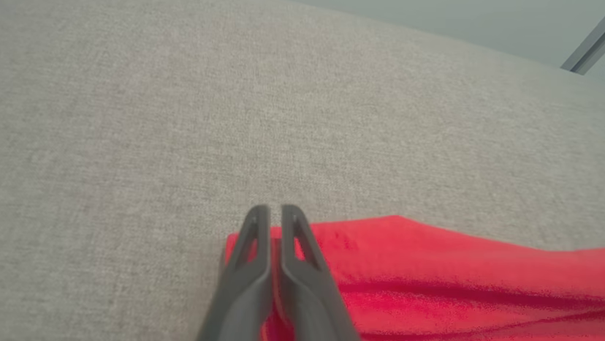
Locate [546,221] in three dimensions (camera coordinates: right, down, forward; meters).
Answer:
(0.120, 0.025, 0.182)

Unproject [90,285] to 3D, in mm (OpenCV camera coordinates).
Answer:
(-66, 36, 109)

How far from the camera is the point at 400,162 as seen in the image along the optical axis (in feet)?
0.597

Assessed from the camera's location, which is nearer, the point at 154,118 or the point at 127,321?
the point at 127,321

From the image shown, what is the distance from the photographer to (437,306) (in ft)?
0.416

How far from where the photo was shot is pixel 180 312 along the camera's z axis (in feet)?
0.365

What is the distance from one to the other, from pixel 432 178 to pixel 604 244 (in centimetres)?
9.3

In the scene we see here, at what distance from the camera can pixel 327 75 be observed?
22.0 centimetres

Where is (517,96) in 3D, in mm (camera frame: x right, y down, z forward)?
(156, -54, 270)

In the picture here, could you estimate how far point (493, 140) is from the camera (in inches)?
8.57

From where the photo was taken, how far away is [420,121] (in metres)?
0.210

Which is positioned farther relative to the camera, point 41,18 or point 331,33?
point 331,33

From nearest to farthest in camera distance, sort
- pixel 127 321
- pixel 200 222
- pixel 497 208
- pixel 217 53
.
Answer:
1. pixel 127 321
2. pixel 200 222
3. pixel 497 208
4. pixel 217 53

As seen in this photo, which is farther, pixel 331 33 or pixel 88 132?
pixel 331 33

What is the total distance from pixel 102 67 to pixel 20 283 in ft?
0.370

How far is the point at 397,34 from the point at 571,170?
16.1 centimetres

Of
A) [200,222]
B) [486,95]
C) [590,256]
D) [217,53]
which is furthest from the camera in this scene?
[486,95]

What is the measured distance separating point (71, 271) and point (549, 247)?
0.196 metres

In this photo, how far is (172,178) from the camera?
0.141 metres

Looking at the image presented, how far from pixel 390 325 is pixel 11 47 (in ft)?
0.702

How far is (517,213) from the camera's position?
0.591 ft

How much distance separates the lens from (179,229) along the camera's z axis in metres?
0.128
